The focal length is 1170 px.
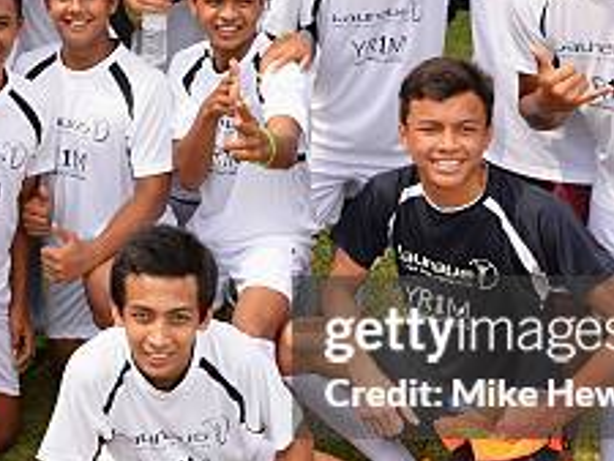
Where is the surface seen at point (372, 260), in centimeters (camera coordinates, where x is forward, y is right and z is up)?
(356, 19, -9)

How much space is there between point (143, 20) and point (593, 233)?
1747 mm

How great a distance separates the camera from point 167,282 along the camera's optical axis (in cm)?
270

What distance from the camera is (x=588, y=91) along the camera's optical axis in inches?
125

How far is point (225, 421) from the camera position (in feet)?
9.74

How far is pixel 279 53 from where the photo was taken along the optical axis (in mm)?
3614

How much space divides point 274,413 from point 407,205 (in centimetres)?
75

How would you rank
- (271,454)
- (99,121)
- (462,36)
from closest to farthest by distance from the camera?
(271,454) → (99,121) → (462,36)

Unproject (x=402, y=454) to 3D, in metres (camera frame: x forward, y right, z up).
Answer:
(3.79, 0.29, -0.70)

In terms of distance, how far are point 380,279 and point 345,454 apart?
54.4 inches

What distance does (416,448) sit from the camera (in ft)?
12.8

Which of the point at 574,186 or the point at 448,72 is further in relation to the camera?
the point at 574,186

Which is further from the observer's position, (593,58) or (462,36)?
(462,36)

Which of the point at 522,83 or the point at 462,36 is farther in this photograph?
the point at 462,36

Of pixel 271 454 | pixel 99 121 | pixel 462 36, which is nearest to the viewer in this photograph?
pixel 271 454

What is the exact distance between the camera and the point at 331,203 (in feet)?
14.1

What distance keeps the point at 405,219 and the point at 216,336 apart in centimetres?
73

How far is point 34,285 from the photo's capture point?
4.24 m

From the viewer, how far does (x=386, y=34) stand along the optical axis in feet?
13.2

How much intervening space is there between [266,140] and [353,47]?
31.8 inches

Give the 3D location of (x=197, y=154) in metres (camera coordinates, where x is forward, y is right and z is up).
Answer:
(3.75, -0.35, 0.25)

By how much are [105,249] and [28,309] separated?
1.92 feet

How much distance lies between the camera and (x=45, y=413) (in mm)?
4135
